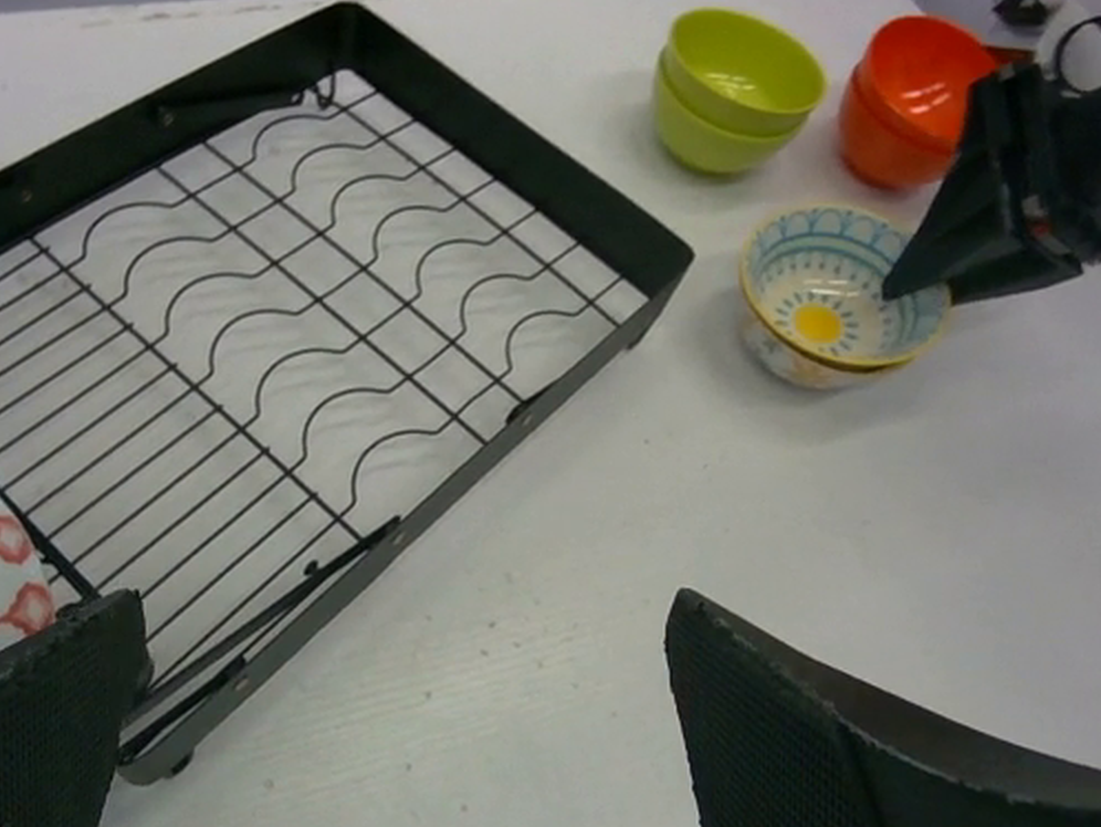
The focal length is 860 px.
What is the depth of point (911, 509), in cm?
52.7
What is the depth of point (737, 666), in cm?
11.0
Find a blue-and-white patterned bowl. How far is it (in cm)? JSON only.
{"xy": [814, 268], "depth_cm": 55.3}
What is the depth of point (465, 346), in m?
0.499
